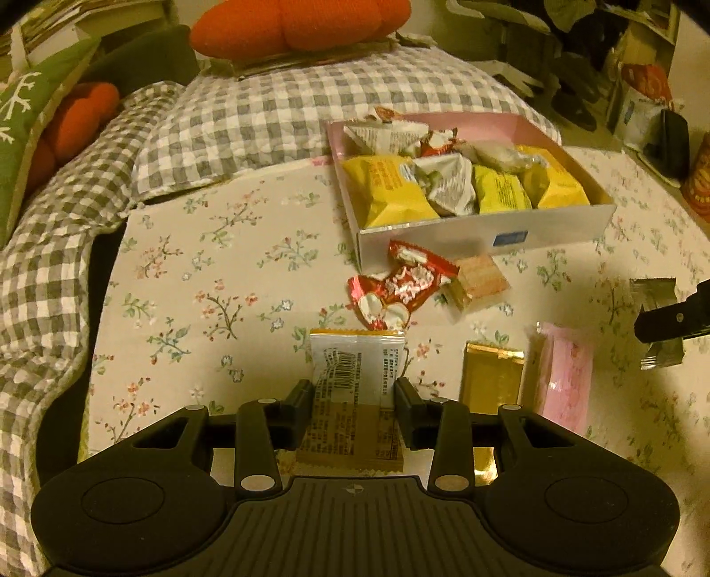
Give the depth of point (x=580, y=193) relative to the camera.
(A) 8.1 centimeters
(B) 25.1 centimeters
(C) 14.2 centimeters
(B)

Nearer to camera: point (x=306, y=42), or point (x=638, y=360)?
(A) point (x=638, y=360)
(B) point (x=306, y=42)
(A)

Which is more close to camera, point (x=196, y=63) or point (x=487, y=97)?
(A) point (x=487, y=97)
(B) point (x=196, y=63)
(A)

